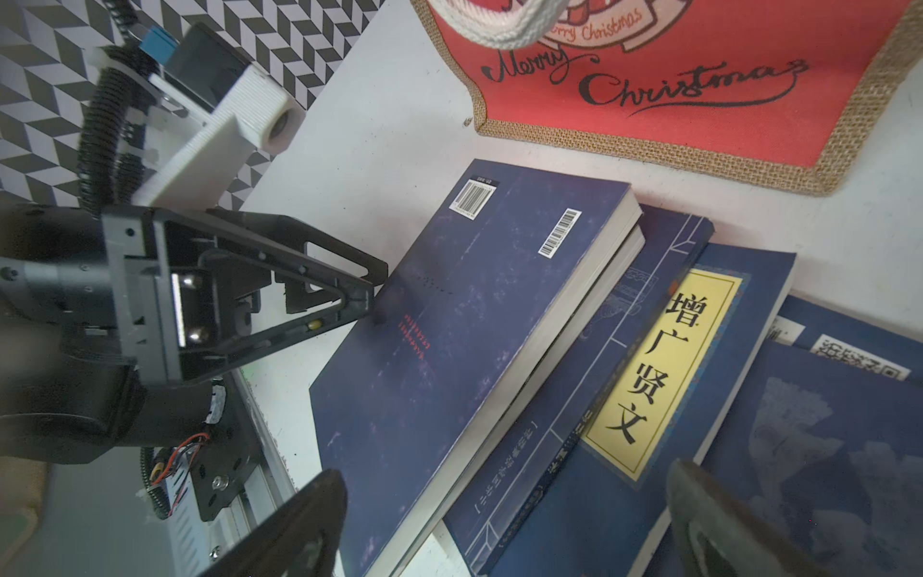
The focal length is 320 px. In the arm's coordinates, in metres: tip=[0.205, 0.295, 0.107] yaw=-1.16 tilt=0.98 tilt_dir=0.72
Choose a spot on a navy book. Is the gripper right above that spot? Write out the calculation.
Navy book: pixel (594, 530)
Where the gripper would land: (538, 478)
Gap right in the image ≈ 0.021 m
Gap up in the image ≈ -0.017 m
Image right, in the arm's axes = (cos(yaw), sin(yaw)) = (cos(-1.16), sin(-1.16)) = (0.399, -0.917)
Image up, in the arm's axes = (-sin(yaw), cos(yaw)) = (0.917, 0.399)
Move = gap right * image right + gap up * image up = 0.021 * (0.399, -0.917) + (-0.017) * (0.917, 0.399) = (-0.007, -0.026) m
Goal = tip + move = (0.205, 0.295) + (-0.007, -0.026) = (0.198, 0.269) m
Length of the move = sqrt((-0.007)^2 + (-0.026)^2) = 0.027 m
Lined up (within 0.02 m)? 0.027 >= 0.02, so no
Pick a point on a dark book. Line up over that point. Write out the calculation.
Dark book: pixel (809, 327)
Where the gripper would land: (538, 478)
Gap right in the image ≈ 0.115 m
Gap up in the image ≈ 0.054 m
Image right, in the arm's axes = (cos(yaw), sin(yaw)) = (cos(-1.16), sin(-1.16)) = (0.399, -0.917)
Image up, in the arm's axes = (-sin(yaw), cos(yaw)) = (0.917, 0.399)
Move = gap right * image right + gap up * image up = 0.115 * (0.399, -0.917) + 0.054 * (0.917, 0.399) = (0.095, -0.084) m
Goal = tip + move = (0.205, 0.295) + (0.095, -0.084) = (0.300, 0.211) m
Length of the move = sqrt(0.095^2 + (-0.084)^2) = 0.127 m
Lined up before the move (within 0.02 m)? 0.127 >= 0.02, so no
